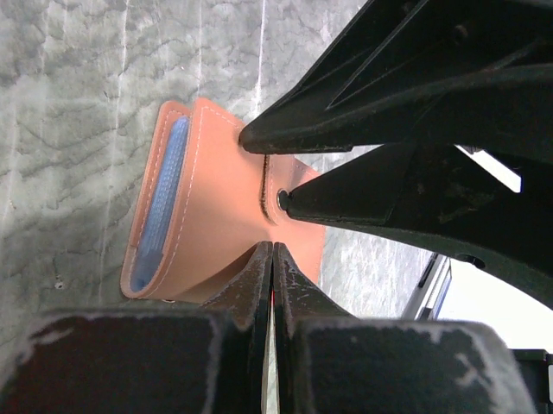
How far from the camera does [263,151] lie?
0.129 m

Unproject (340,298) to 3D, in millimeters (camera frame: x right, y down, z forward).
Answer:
(49, 69, 259)

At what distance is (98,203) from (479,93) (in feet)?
0.368

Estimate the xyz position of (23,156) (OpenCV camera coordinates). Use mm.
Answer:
(-72, -15, 95)

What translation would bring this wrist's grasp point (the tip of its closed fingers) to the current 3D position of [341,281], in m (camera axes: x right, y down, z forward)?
(0.050, 0.037, 0.113)

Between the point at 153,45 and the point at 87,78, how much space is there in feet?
0.103

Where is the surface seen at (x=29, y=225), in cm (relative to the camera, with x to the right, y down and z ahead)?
(-7.1, 0.5, 9.6)

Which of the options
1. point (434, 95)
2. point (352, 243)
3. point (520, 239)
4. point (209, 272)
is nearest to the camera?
point (434, 95)

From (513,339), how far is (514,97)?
71.5 centimetres

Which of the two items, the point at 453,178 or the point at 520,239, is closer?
the point at 520,239

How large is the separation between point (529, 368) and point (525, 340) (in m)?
0.356

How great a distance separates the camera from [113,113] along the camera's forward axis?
116 millimetres

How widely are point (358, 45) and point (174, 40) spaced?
0.073 metres

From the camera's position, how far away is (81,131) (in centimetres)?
10.8

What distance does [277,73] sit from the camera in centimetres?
19.3

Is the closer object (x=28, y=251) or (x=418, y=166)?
(x=28, y=251)

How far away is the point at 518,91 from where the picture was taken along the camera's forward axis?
0.211ft

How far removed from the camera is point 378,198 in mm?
134

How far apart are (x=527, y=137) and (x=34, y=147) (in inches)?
4.95

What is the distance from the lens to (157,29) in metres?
0.130

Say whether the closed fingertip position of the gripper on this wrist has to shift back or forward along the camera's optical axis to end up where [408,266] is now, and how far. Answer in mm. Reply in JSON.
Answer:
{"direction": "forward", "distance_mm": 260}

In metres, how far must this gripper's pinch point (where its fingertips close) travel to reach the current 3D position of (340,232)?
0.120

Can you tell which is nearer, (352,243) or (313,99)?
(313,99)

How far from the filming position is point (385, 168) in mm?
141

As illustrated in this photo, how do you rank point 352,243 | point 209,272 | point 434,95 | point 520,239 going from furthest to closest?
point 352,243 > point 209,272 > point 520,239 > point 434,95

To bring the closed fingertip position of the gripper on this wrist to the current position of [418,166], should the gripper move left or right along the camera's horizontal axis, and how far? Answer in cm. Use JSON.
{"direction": "right", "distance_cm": 5.6}

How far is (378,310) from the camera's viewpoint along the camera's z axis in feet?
1.078
